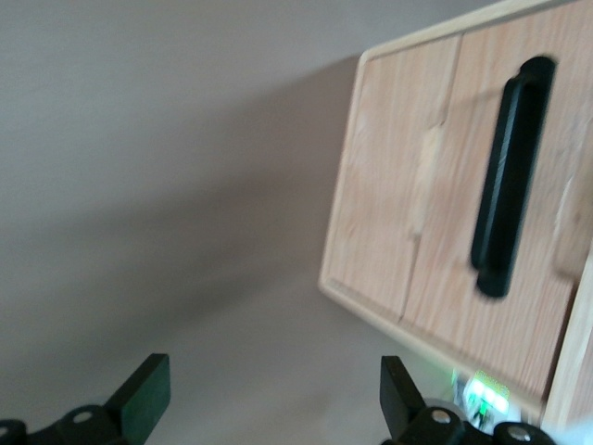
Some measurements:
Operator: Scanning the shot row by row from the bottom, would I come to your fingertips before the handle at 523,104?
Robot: yes
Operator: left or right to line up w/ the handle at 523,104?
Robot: right
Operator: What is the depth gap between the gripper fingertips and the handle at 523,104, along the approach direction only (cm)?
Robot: ~14.4 centimetres
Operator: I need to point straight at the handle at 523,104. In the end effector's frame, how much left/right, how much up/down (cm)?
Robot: right by 19.3 centimetres and up by 12.9 centimetres
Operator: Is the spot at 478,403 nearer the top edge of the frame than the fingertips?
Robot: no
